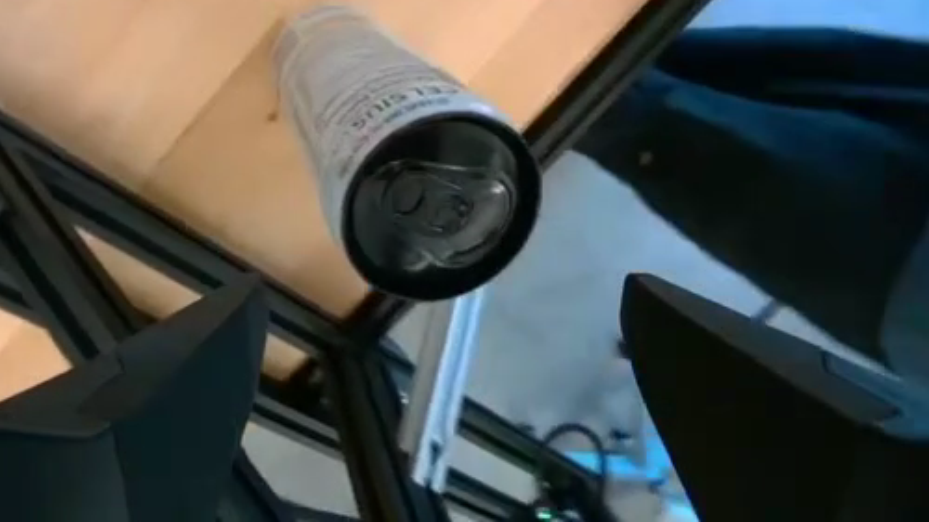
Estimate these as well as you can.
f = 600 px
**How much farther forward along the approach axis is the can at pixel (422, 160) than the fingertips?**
Something like 5.0 cm.

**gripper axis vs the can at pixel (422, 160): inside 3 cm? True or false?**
True

